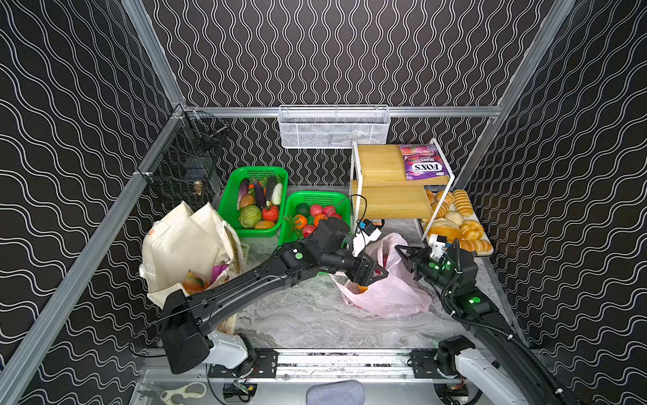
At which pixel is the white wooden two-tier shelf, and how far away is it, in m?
(388, 181), 0.787 m
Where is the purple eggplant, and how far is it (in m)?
(259, 196), 1.137 m
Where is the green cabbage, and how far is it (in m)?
(249, 215), 1.008 m
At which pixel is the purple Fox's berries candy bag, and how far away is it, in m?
(421, 161), 0.802 m
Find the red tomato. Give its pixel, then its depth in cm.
(270, 213), 104.8 cm
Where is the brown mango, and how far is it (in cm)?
(260, 224), 100.9 cm
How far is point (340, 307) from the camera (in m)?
0.87
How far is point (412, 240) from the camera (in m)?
1.05
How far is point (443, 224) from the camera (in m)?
1.01
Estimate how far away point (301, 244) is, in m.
0.58
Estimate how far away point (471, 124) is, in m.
1.00
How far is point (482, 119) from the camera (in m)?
0.99
